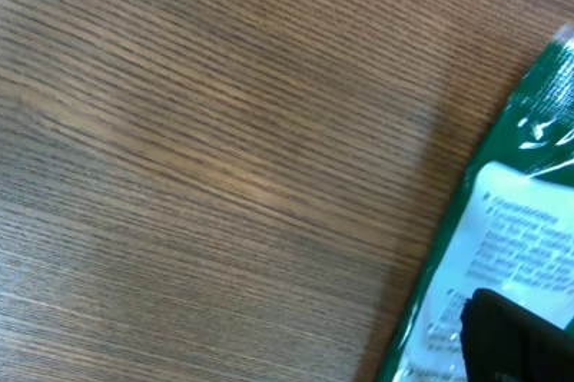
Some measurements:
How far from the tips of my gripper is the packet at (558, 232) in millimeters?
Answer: approximately 149 millimeters
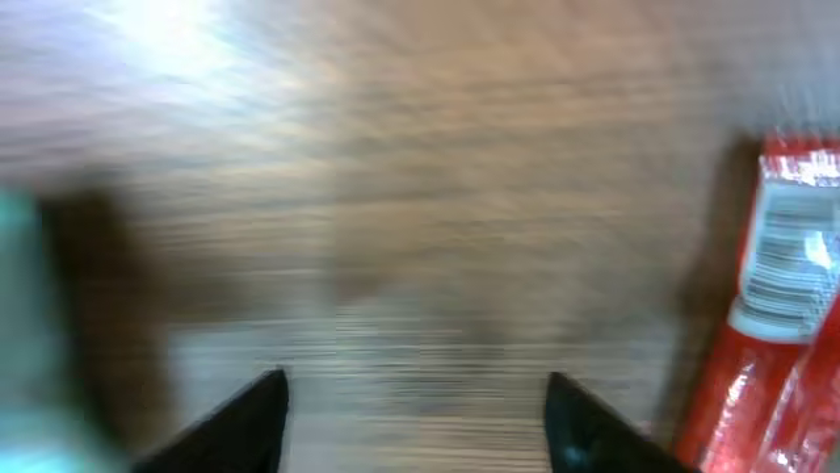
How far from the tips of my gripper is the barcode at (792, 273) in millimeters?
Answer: approximately 78 millimeters
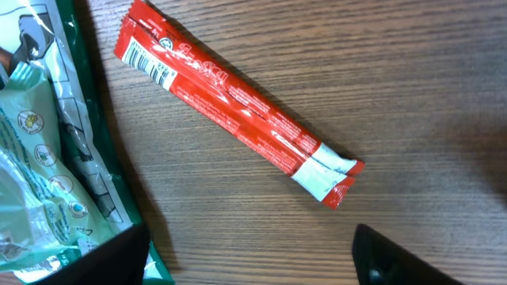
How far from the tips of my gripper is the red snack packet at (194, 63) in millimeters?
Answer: approximately 89 millimeters
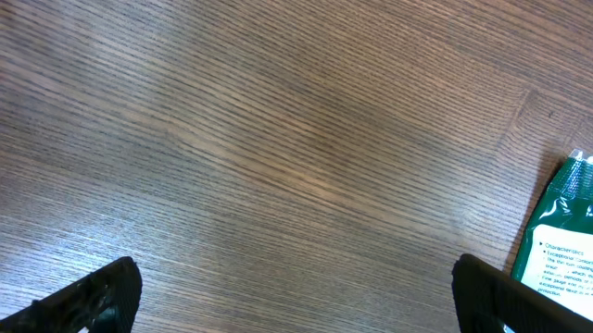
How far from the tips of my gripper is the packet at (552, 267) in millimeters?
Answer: approximately 181 millimeters
